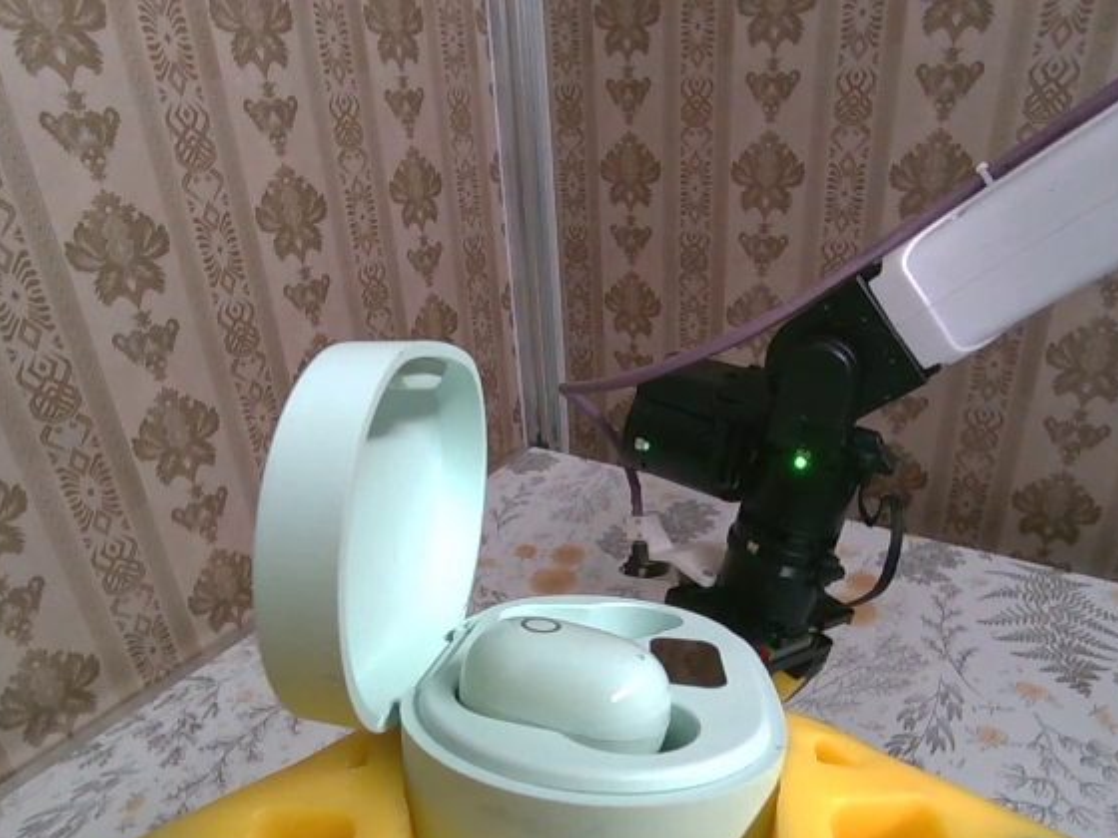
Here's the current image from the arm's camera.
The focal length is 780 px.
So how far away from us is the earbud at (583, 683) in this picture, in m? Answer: 0.074 meters
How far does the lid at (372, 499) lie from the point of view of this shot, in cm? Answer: 9.2 centimeters
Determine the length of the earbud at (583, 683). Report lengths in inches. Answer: 0.8 inches
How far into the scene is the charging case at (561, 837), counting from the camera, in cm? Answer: 6.6 centimeters
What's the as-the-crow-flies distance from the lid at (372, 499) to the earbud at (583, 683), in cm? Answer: 3.5 centimeters
